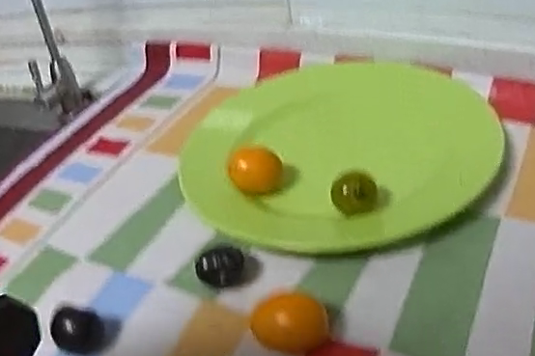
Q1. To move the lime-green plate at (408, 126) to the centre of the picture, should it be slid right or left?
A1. left

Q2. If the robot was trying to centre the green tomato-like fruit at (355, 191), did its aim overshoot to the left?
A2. yes

